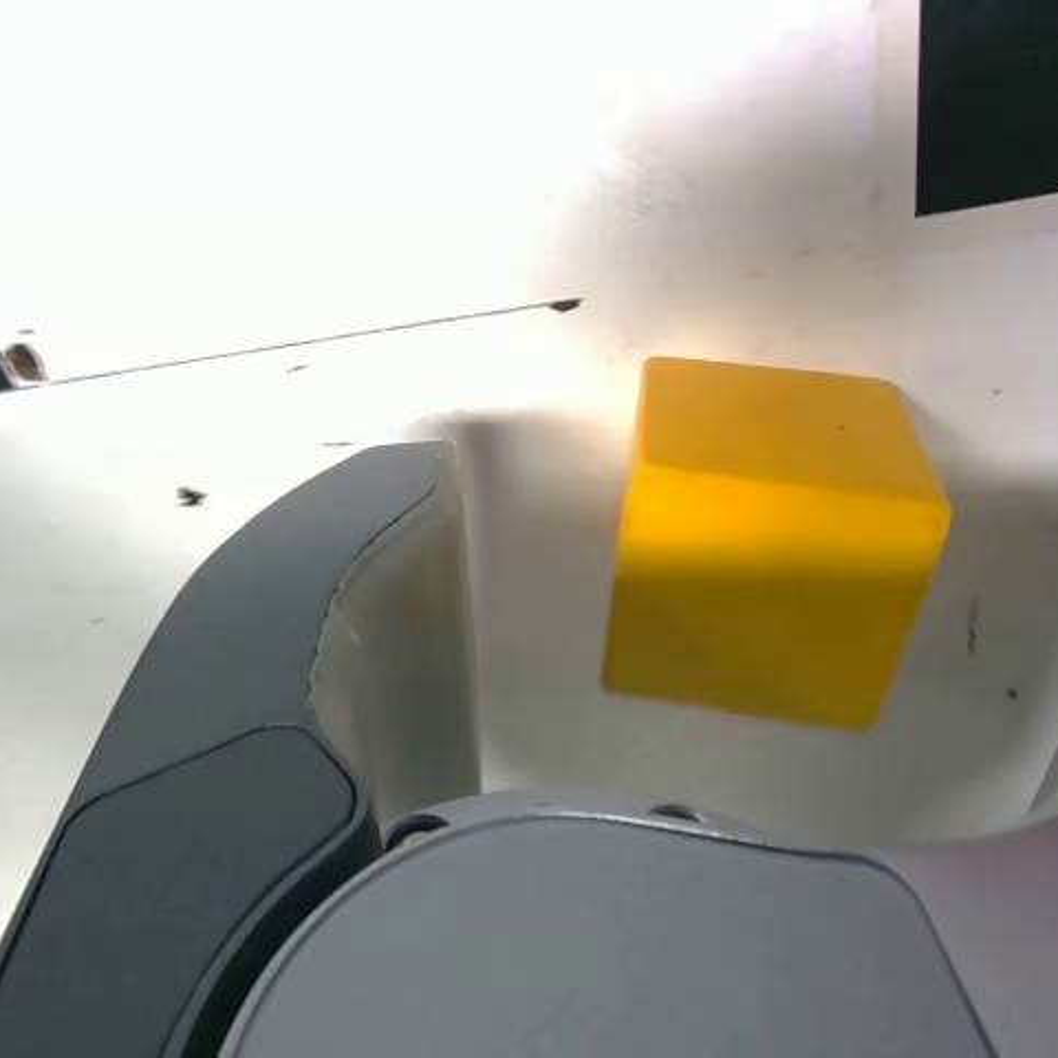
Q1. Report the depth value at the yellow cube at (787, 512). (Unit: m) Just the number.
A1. 0.109

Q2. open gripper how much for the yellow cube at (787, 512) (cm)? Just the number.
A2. 3.9

